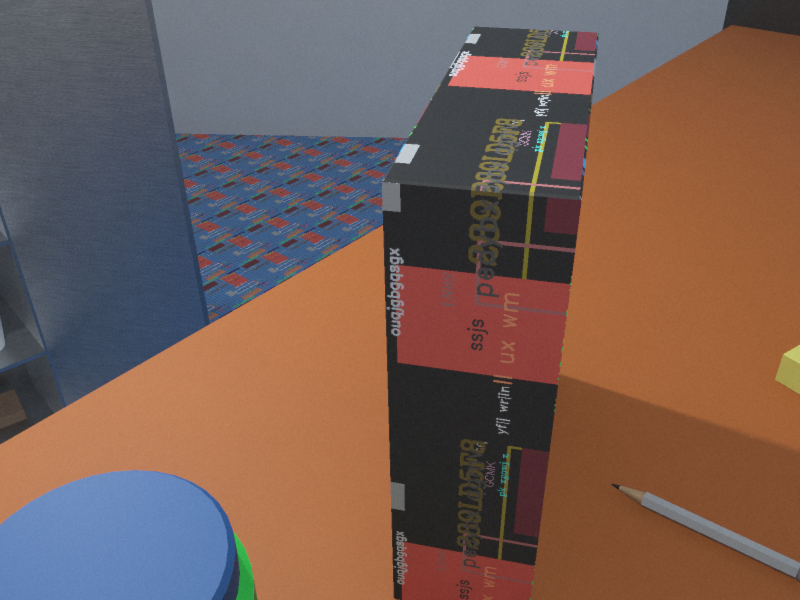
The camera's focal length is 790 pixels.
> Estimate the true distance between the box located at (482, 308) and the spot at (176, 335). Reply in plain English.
Straight-line distance, the box located at (482, 308) to the spot at (176, 335): 97.9 cm.
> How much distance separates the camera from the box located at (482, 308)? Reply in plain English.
From the lens, the box located at (482, 308) is about 26.1 cm away.
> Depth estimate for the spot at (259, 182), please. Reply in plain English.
The range from the camera to the spot at (259, 182) is 272.8 cm.
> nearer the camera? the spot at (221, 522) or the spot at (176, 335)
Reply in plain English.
Comparing the spot at (221, 522) and the spot at (176, 335), the smaller distance from the camera belongs to the spot at (221, 522).
